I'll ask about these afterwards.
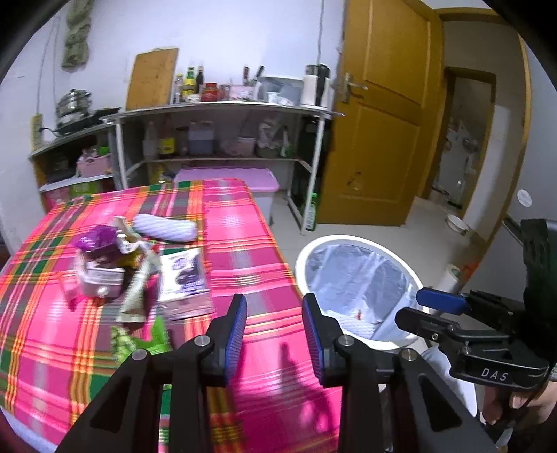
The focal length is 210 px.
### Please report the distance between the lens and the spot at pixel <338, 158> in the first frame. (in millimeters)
1154

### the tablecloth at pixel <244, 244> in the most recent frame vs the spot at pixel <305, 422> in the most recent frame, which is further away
tablecloth at pixel <244, 244> in the most recent frame

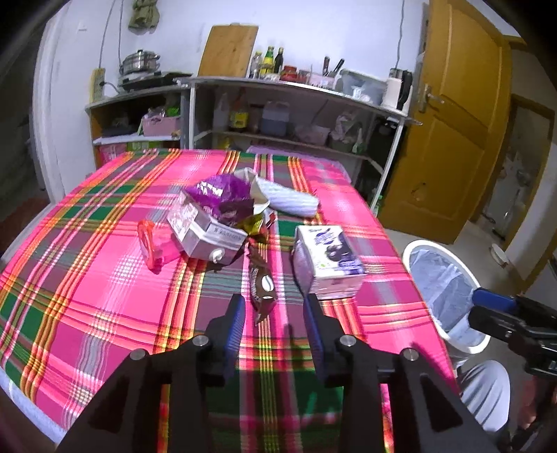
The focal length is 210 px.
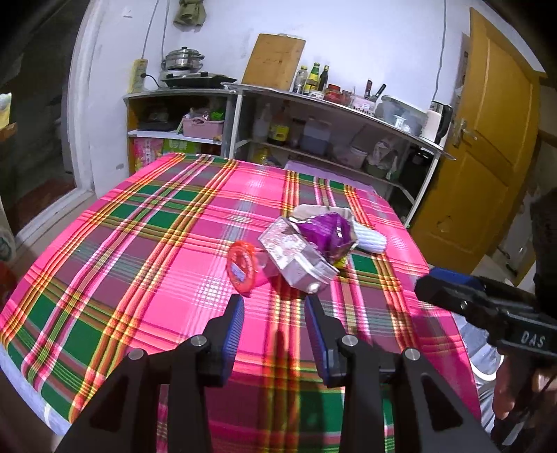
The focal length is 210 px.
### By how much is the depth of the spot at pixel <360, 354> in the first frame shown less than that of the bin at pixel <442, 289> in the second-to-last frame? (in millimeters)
295

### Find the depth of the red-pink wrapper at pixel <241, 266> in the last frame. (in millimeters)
195

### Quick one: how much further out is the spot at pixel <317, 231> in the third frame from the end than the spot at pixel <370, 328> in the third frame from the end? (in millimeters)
978

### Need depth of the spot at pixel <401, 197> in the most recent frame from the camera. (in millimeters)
1168

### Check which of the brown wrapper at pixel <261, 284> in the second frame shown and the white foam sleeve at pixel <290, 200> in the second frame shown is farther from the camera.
white foam sleeve

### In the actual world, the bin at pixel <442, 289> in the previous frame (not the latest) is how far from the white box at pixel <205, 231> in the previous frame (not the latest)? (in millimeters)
483

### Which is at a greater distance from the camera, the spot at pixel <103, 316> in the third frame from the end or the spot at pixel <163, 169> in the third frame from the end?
spot at pixel <163, 169> in the third frame from the end

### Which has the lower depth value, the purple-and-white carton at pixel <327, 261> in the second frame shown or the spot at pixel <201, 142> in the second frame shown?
purple-and-white carton at pixel <327, 261> in the second frame shown

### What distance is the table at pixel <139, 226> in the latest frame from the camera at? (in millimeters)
246

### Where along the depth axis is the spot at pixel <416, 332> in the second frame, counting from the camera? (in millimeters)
170

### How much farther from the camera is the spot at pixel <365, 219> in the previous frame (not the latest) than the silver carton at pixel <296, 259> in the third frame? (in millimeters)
134

